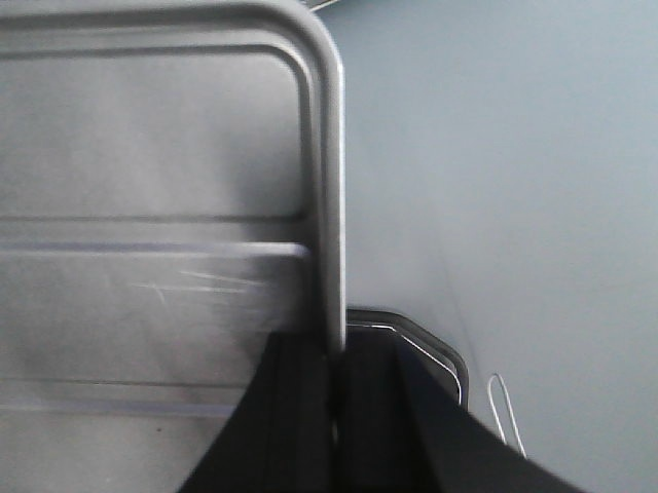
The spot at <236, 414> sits 0.08 metres from the camera.
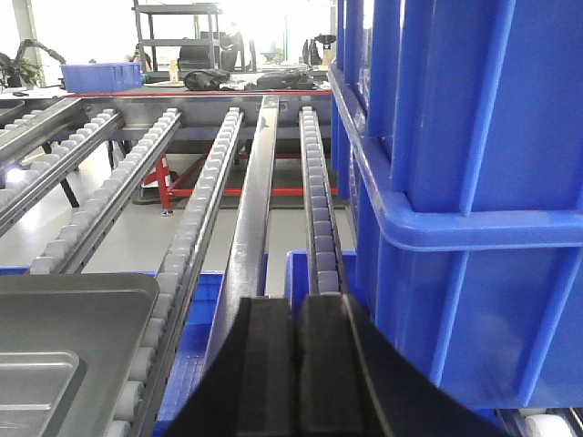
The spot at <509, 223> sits 0.24 metres from the camera.
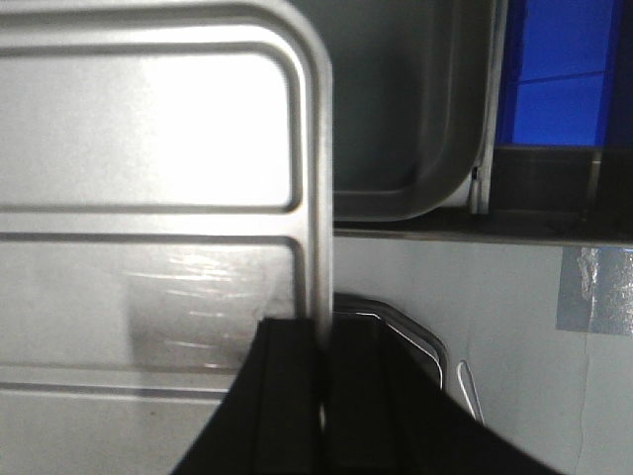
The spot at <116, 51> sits 0.11 metres from the camera.
